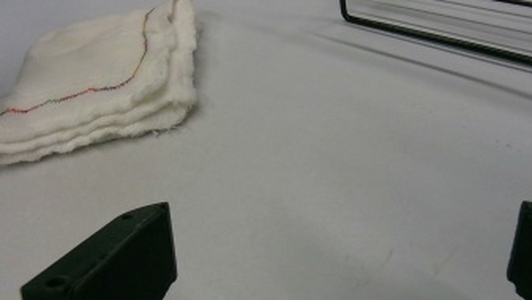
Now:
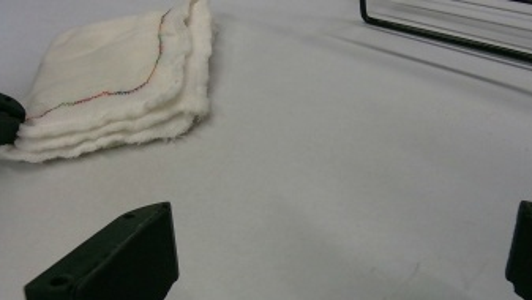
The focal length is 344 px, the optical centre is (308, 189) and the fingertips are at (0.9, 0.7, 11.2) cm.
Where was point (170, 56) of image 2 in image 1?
[155, 51]
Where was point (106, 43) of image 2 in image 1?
[91, 40]
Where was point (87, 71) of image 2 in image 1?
[74, 68]
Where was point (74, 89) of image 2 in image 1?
[61, 85]
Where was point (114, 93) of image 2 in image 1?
[100, 90]
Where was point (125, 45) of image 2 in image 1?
[110, 42]
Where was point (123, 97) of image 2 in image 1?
[110, 92]
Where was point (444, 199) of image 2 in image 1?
[423, 192]
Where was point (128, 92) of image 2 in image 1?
[114, 87]
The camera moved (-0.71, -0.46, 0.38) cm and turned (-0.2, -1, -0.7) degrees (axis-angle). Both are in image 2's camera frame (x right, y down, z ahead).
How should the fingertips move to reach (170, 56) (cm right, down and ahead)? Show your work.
In image 1: (155, 51)
Lens distortion: small
Without the rotation = (155, 51) rotated by (0.2, 1, 0.7) degrees = (164, 49)
Disparity in y = 49 - 56 = -7 px, too small to triangulate
Depth ≈ 23.7 cm
Right of the camera = (x - centre x) · depth / focal length = (170 - 308) · 23.7 / 344 = -9.5 cm
Down from the camera = (y - centre y) · depth / focal length = (56 - 189) · 23.7 / 344 = -9.2 cm
From the fingertips = (right, down, depth) - fingertips = (-9.5, -9.2, 23.7) - (0.9, 0.7, 11.2) = (-10.4, -9.9, 12.5) cm
If I closed now, would that point be between the fingertips? no
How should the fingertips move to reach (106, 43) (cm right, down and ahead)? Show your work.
In image 1: (91, 40)
Lens distortion: small
Without the rotation = (91, 40) rotated by (0.2, 1, 0.7) degrees = (101, 38)
Disparity in x = 101 - 106 = -5 px, too small to triangulate
Depth ≈ 26.1 cm
Right of the camera ≈ -15.5 cm
Down from the camera ≈ -11.2 cm
From the fingertips = (right, down, depth) - fingertips = (-15.5, -11.2, 26.1) - (0.9, 0.7, 11.2) = (-16.4, -11.9, 14.9) cm
If I closed now, would that point be between the fingertips? no
